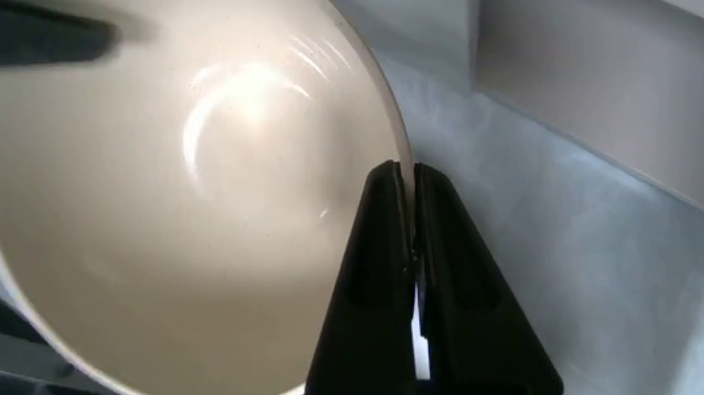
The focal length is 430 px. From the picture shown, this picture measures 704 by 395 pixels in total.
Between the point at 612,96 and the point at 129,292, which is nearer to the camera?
the point at 129,292

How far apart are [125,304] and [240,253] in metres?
0.044

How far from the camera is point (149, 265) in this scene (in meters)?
0.173

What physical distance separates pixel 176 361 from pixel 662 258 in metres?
0.636

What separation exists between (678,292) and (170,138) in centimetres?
65.1

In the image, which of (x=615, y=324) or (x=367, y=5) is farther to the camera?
(x=615, y=324)

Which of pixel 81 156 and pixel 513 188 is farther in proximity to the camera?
pixel 513 188

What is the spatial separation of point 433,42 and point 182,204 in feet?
1.011

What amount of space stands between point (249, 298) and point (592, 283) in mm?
567

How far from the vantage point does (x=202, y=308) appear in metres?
0.166

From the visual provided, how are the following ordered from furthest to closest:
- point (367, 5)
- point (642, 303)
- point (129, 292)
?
point (642, 303) → point (367, 5) → point (129, 292)

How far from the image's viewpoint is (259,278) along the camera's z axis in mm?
172

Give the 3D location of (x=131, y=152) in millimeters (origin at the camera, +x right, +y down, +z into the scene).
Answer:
(-88, -18, 177)

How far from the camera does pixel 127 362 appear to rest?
14.6 cm

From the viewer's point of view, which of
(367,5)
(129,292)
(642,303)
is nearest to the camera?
(129,292)

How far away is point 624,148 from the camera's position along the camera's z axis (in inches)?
19.06

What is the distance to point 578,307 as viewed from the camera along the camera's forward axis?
588 millimetres

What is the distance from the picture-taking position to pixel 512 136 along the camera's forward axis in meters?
0.637

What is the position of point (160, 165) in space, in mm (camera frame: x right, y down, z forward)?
(-78, -14, 181)

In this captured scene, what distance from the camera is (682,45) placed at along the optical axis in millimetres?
470

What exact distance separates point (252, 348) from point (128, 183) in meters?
0.083

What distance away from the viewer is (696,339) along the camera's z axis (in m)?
0.544

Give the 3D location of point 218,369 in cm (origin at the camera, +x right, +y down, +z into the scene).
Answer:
(-4.5, 5.7, 14.8)
